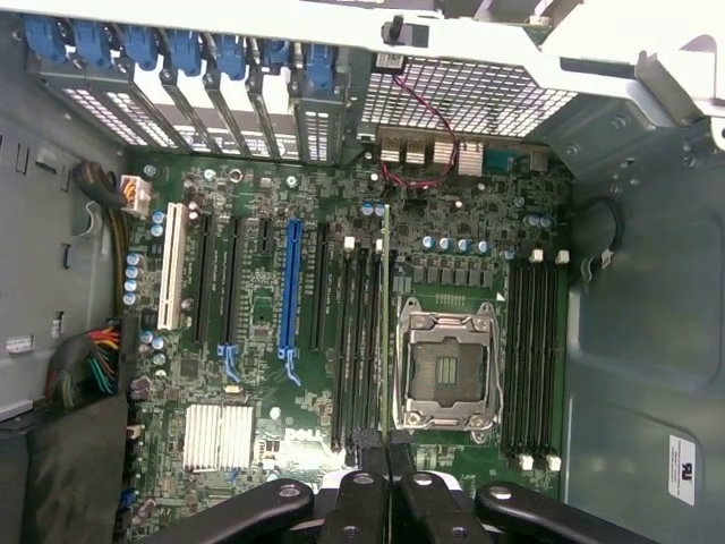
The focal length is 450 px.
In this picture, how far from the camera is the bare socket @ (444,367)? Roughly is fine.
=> About 32 centimeters.
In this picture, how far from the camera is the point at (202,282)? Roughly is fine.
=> About 31 centimeters.
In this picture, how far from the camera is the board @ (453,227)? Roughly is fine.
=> About 33 centimeters.
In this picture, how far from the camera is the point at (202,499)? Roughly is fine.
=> About 31 centimeters.
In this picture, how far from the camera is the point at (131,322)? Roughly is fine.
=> About 30 centimeters.
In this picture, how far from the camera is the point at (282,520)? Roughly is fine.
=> About 8 centimeters.
